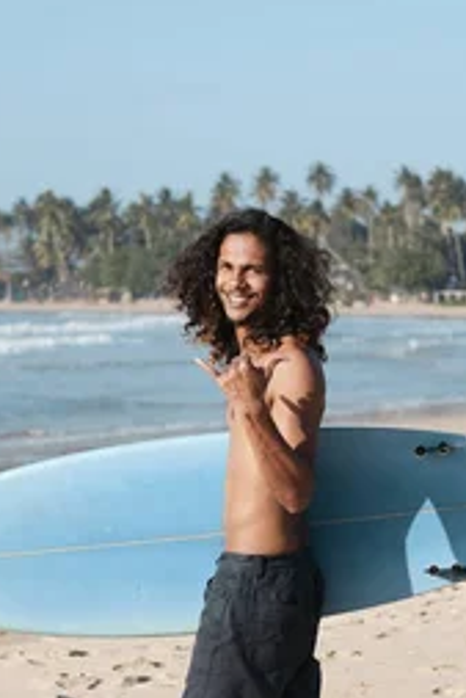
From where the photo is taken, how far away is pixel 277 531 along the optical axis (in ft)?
11.1

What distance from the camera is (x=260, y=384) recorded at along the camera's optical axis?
3380 mm

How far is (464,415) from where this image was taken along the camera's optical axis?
69.1ft

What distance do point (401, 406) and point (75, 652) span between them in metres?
15.9

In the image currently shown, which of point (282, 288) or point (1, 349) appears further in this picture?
point (1, 349)

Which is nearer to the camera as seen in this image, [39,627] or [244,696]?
[244,696]

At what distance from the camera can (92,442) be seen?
1736 centimetres

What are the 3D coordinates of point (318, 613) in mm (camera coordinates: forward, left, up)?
(3478, -182, -565)

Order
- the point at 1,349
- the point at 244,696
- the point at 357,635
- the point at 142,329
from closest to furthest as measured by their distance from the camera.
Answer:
the point at 244,696
the point at 357,635
the point at 1,349
the point at 142,329

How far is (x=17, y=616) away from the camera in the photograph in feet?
14.2

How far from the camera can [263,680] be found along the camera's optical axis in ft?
10.9

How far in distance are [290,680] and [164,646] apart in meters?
3.59

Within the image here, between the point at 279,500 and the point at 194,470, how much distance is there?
111 cm

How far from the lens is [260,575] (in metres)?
3.36

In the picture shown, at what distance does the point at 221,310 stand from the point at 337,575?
2.82ft

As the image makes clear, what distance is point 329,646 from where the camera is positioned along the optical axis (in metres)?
6.84

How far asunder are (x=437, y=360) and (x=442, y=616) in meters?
30.3

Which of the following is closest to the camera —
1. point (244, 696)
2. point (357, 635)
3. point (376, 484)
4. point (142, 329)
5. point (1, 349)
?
point (244, 696)

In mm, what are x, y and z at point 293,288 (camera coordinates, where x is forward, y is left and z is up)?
(3459, -128, 127)

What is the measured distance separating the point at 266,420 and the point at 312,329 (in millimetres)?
273

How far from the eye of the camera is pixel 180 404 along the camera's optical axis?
75.9 ft

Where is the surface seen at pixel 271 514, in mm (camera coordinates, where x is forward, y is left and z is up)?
(3390, -80, -344)

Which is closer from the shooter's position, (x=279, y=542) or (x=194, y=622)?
(x=279, y=542)
